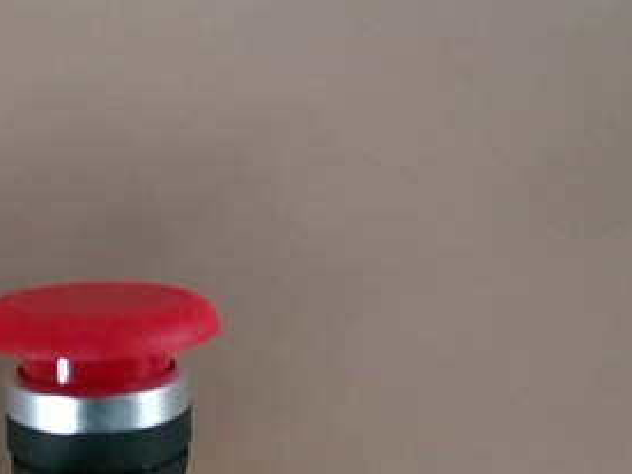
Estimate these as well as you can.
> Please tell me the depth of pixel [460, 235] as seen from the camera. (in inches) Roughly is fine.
15 inches
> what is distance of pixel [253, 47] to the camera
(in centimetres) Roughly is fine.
35 centimetres
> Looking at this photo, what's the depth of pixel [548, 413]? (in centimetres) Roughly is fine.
40 centimetres
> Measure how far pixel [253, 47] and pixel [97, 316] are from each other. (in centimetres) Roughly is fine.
23 centimetres
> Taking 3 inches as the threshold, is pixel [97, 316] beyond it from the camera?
Yes
